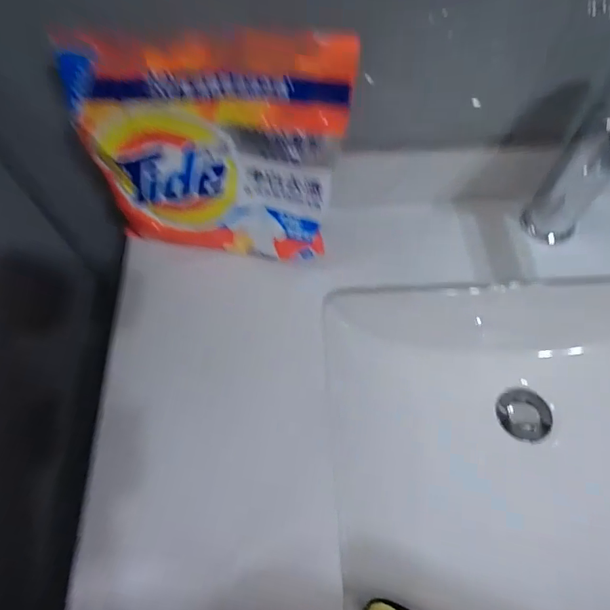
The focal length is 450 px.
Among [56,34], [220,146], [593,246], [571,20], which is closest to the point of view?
[56,34]

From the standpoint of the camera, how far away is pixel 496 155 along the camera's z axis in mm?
443

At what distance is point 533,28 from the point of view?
2.373 ft

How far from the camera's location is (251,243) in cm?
40.2

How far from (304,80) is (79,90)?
15.0cm

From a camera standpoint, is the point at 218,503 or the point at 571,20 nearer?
the point at 218,503

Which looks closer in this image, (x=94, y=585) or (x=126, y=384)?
(x=94, y=585)

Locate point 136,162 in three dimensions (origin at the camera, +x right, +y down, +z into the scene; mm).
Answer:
(-128, -108, 342)

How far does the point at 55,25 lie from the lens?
0.885 feet

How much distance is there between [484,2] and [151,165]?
2.186 feet

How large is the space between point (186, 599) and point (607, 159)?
442 millimetres

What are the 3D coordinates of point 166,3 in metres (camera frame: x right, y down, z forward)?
(-0.151, -0.328, 0.489)

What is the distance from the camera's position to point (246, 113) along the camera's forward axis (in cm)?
31.3

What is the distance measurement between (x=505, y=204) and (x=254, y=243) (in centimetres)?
25.0

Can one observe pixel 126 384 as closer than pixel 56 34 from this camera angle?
No

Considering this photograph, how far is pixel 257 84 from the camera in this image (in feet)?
0.980

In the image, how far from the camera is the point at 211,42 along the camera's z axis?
0.283 m

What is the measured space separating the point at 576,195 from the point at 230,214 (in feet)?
0.980

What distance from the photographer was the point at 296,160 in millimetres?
329

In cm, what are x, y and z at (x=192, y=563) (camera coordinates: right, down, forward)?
(-8.3, 19.1, 33.2)

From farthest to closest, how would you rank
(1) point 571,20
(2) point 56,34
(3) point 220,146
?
(1) point 571,20 → (3) point 220,146 → (2) point 56,34

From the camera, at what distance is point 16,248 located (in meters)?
0.421

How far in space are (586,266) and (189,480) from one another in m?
0.403
